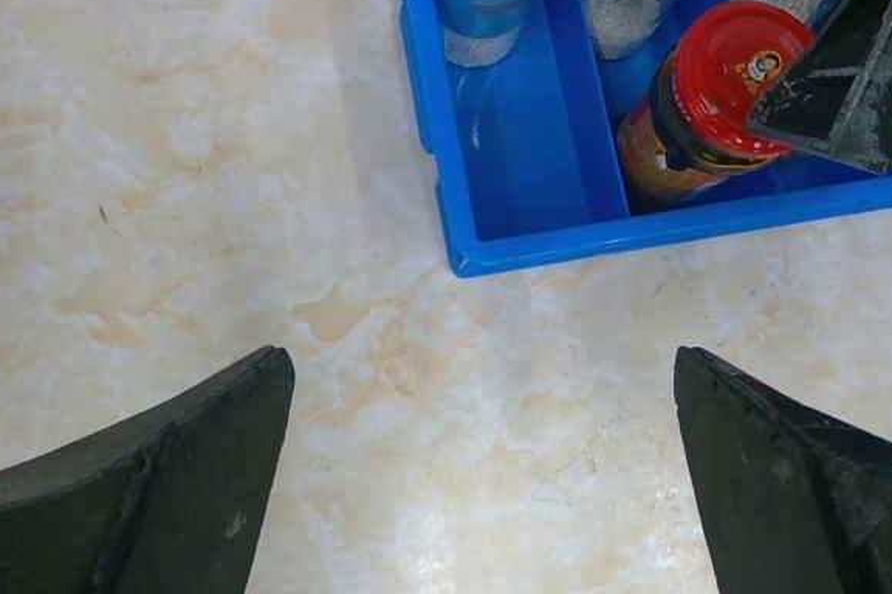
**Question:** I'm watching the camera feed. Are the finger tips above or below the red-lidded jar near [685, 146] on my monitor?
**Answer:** Below.

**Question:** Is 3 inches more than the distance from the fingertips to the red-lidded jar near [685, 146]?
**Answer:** No.

